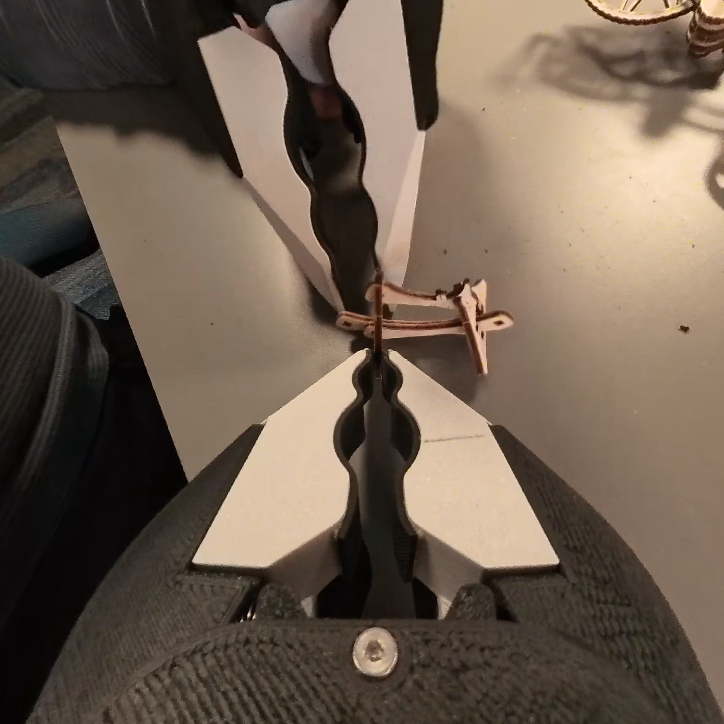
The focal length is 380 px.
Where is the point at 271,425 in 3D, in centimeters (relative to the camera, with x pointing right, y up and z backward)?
(-2.3, -1.7, -9.7)

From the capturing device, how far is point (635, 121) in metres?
0.171

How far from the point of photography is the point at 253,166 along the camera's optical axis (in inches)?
5.65

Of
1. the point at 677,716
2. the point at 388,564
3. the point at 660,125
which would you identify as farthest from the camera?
the point at 660,125

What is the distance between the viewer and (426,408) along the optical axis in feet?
0.331

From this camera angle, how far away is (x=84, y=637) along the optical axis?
0.055 meters

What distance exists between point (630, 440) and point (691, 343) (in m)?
0.043

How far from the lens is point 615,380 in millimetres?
132

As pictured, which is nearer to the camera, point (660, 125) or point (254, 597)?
point (254, 597)

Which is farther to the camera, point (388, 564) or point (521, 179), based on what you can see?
point (521, 179)

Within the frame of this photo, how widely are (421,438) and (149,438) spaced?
0.234 m

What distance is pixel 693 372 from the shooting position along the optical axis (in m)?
0.127

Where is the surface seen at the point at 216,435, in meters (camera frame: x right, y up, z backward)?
(-0.062, -0.033, -0.165)

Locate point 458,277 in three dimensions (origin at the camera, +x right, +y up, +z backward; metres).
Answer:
(0.042, 0.035, -0.165)

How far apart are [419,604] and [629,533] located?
0.071 m

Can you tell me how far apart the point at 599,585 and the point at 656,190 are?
167mm

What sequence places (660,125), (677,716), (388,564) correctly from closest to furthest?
1. (677,716)
2. (388,564)
3. (660,125)

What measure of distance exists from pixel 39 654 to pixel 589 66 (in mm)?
396

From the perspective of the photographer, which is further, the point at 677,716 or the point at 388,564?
the point at 388,564

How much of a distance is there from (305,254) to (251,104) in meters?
0.050

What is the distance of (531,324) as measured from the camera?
148 mm

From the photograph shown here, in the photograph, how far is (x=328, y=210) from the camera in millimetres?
197

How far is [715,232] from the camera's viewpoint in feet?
0.469
